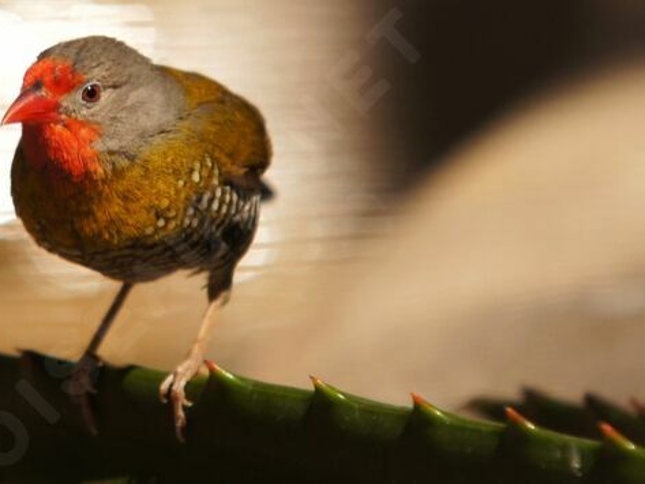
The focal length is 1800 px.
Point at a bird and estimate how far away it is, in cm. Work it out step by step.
Position in the image: (138, 183)
Edge pixels: (92, 38), (182, 439)
Size in the image = √((182 - 92)² + (439 - 38)²) = 411 px
Actual size ≈ 8.0 cm
Distance = focal length × actual size / size in the image = 1800 × 8.0 / 411 = 35.0 cm
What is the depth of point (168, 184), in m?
0.350
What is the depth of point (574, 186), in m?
0.517
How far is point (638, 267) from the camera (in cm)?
48.3
